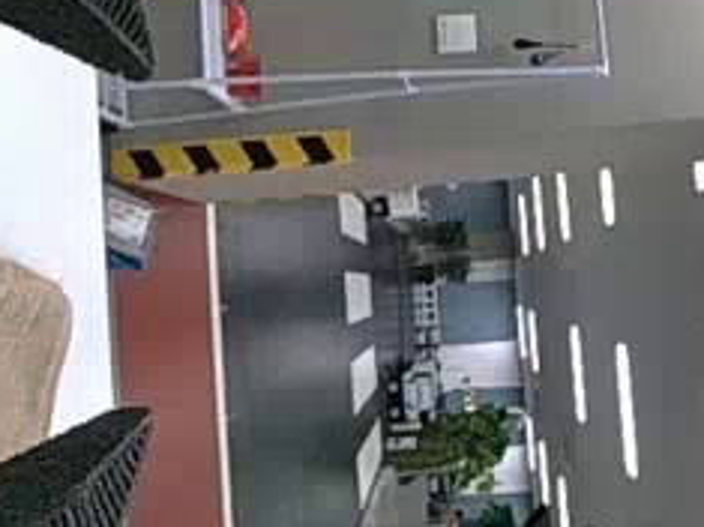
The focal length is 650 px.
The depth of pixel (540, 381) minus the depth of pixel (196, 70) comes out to 6.20 meters.
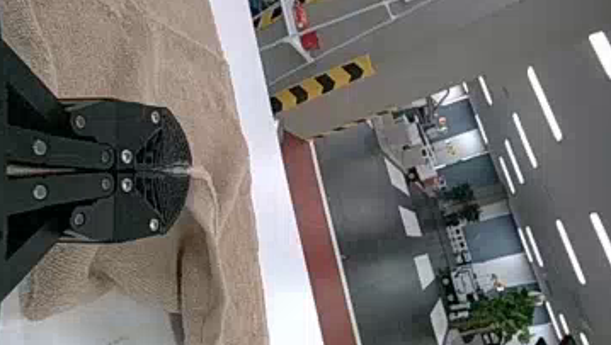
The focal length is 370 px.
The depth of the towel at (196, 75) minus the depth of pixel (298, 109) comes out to -2.14 meters.
